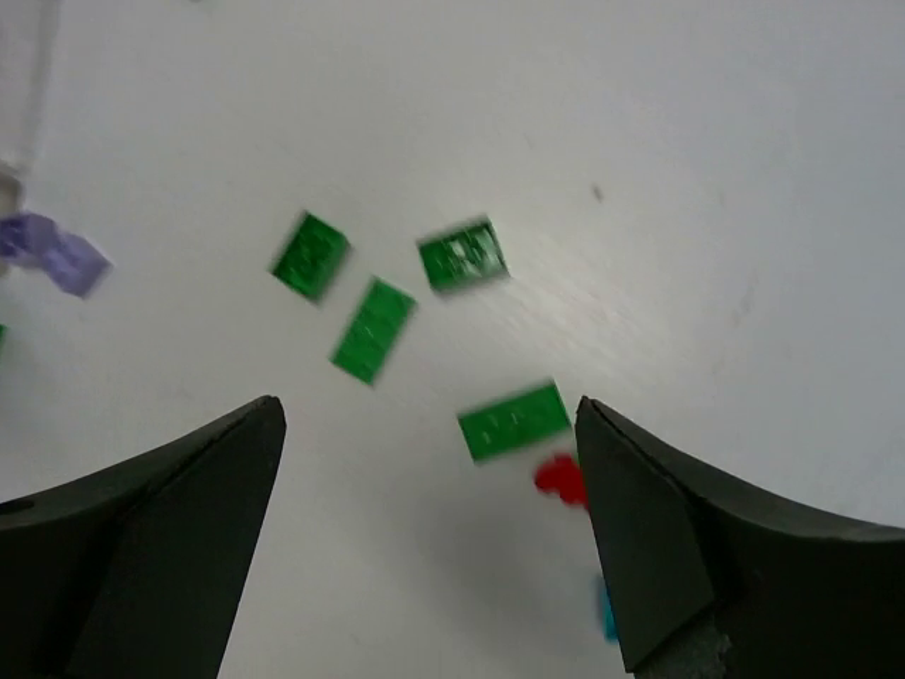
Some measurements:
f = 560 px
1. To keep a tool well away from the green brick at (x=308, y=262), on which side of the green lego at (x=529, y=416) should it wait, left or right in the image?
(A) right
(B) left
(A) right
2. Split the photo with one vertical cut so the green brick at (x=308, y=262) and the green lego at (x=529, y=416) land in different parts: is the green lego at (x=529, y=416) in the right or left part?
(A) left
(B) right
(B) right
